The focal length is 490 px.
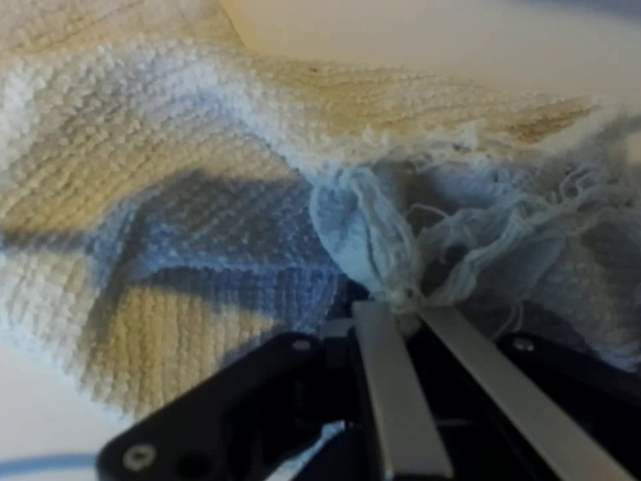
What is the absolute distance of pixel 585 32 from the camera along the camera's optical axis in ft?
0.629

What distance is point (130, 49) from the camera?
0.422ft

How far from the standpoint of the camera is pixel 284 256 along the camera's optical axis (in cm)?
14.4

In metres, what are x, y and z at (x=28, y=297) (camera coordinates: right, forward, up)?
(-0.078, 0.125, -0.015)

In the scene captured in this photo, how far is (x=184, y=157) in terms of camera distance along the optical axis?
0.135 meters

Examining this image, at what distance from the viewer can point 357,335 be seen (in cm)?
12.1

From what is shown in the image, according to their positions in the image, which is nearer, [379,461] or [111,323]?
[379,461]

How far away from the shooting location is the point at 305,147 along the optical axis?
5.24 inches

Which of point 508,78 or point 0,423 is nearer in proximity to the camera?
point 0,423

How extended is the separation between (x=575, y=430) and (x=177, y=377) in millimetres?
102

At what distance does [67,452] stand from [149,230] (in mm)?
96

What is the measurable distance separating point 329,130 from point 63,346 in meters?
0.093

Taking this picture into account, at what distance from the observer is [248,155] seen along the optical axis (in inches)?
5.44

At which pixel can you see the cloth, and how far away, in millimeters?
(61, 147), 127 millimeters

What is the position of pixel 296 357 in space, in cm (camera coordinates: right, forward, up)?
(-0.6, 11.2, -2.7)

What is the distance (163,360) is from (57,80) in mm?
82

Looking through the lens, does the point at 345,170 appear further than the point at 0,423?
No

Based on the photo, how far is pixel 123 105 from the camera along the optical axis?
13.1cm
